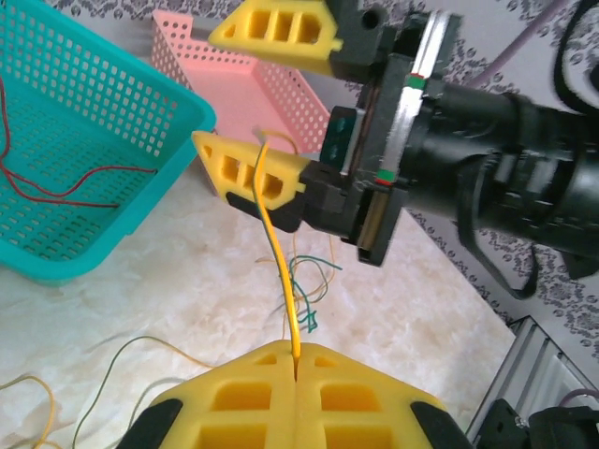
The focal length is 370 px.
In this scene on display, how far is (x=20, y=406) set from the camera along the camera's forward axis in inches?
10.95

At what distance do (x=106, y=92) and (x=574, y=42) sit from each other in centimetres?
61.2

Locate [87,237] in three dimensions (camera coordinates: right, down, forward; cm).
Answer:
(-20.9, 1.0, 37.2)

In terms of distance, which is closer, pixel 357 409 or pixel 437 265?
pixel 357 409

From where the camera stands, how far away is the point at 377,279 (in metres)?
0.532

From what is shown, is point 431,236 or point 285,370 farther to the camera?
point 431,236

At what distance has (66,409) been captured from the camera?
28.9 centimetres

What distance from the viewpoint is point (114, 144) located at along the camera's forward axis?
1.471 feet

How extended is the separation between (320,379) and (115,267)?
1.154ft

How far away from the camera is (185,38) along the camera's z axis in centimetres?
56.7

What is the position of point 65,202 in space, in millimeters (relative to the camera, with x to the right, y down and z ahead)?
(-223, -24, 356)

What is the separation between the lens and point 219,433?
0.060m

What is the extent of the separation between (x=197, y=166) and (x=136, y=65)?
14.4 cm

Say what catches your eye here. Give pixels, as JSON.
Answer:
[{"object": "red cable", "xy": [63, 194]}, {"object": "orange-yellow cable", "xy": [276, 246]}]

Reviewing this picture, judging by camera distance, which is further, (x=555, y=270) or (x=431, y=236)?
(x=431, y=236)

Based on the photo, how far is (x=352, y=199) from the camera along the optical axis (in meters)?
0.140

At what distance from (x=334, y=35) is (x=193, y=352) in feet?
1.040

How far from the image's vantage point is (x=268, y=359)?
8.2cm
